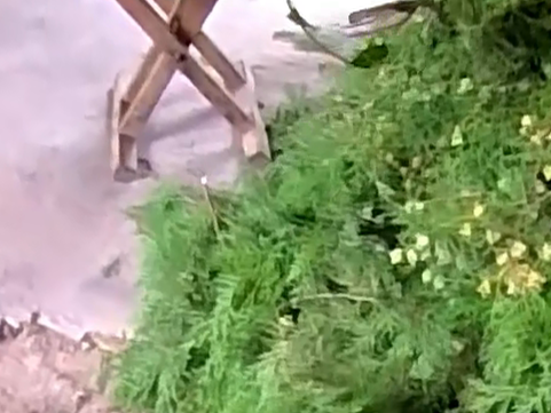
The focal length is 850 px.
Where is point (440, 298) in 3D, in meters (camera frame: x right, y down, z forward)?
(0.150, 0.083, 0.760)

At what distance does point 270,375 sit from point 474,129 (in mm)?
317

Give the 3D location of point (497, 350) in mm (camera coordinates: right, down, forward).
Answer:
(182, 118, 684)

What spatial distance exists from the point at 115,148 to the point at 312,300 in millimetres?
572

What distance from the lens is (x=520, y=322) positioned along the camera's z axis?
26.45 inches

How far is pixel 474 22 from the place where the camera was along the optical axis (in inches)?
32.72

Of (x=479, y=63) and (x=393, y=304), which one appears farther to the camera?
(x=479, y=63)

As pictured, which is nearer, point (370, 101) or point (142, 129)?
point (370, 101)

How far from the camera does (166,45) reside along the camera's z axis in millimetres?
1217

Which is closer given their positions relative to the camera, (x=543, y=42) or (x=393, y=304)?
(x=393, y=304)

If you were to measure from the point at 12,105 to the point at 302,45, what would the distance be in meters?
0.52

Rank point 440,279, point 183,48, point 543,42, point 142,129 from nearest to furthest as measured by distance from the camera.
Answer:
point 440,279 → point 543,42 → point 183,48 → point 142,129

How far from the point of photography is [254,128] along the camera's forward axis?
1.31 meters

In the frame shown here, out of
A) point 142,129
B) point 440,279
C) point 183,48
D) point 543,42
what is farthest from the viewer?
point 142,129

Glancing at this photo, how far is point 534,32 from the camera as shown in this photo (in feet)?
2.77

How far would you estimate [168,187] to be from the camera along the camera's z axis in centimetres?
118.0

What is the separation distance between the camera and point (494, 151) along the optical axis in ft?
2.70

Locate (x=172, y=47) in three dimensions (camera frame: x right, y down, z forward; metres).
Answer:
(-0.145, -0.227, 1.224)

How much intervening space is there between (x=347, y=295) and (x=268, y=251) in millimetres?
171

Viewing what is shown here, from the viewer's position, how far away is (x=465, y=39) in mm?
824

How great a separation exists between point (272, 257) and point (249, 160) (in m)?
0.35

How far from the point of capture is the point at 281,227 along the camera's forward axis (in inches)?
36.97

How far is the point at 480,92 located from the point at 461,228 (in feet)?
0.61
